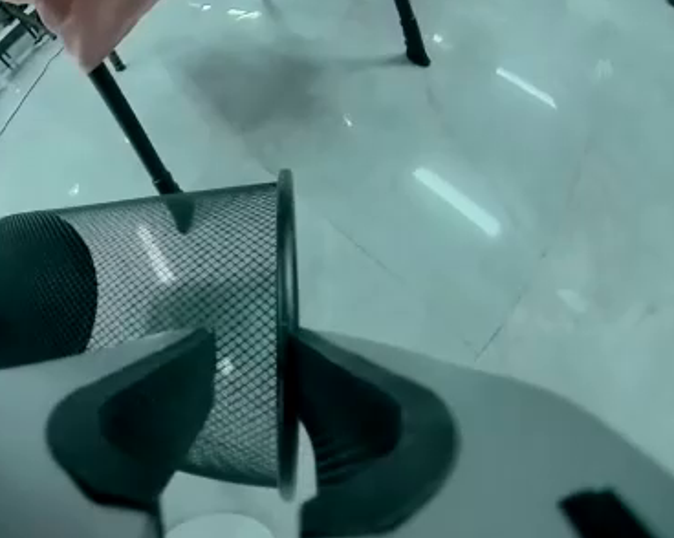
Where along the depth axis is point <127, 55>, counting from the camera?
I'd say 48.2 centimetres.

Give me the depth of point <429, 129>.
Approximately 38.0 centimetres.

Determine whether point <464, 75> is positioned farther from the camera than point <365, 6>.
No

